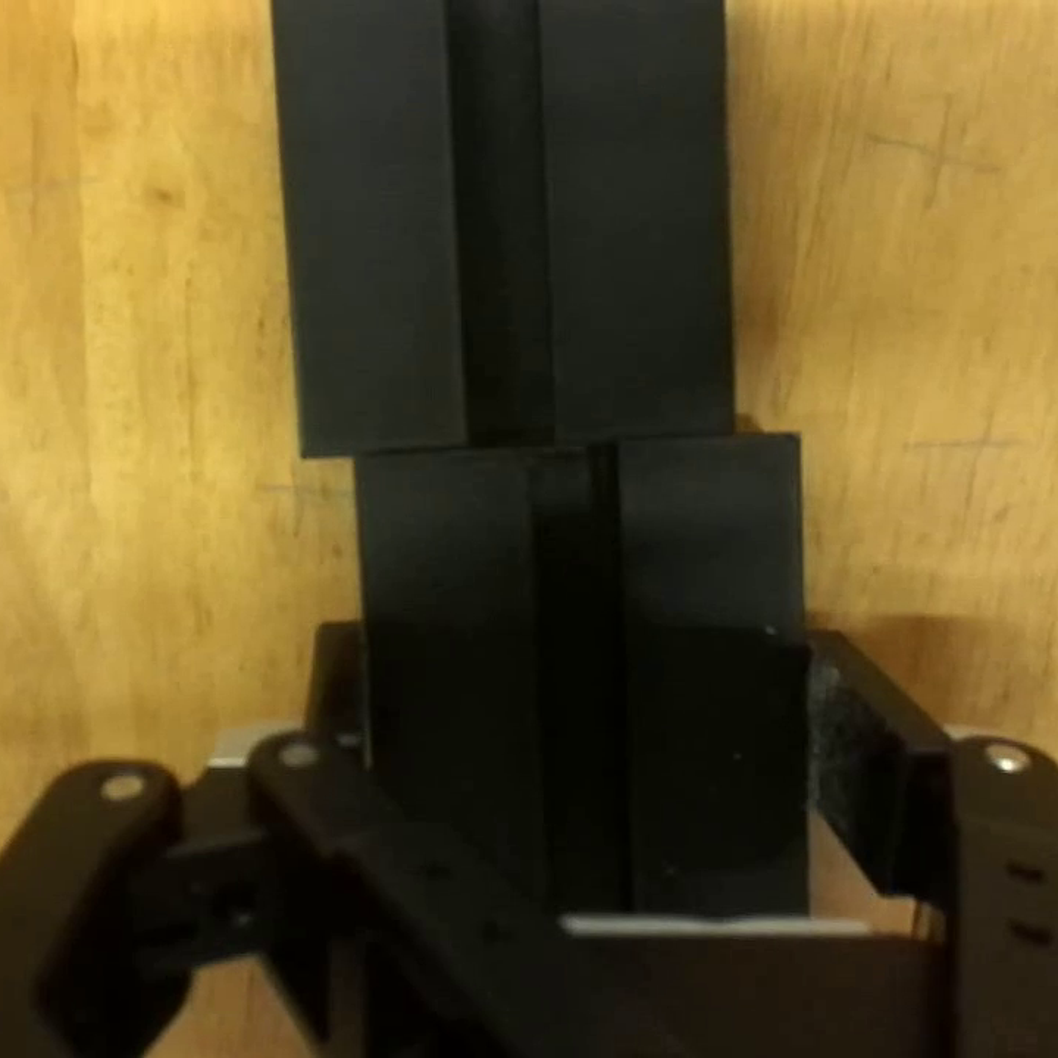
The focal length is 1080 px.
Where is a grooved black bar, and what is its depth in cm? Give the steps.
Location: (637, 49)
Endpoints: (550, 222), (726, 217)
Span in pixels = sqrt((726 - 550)^2 + (222 - 217)^2) = 176 px
Real span: about 2.4 cm
Distance from the camera = focal length * real span / span in pixels = 1080 * 2.4 / 176 = 14.7 cm
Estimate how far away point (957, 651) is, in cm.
16.7
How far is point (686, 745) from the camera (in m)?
0.15
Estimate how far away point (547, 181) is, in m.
0.15
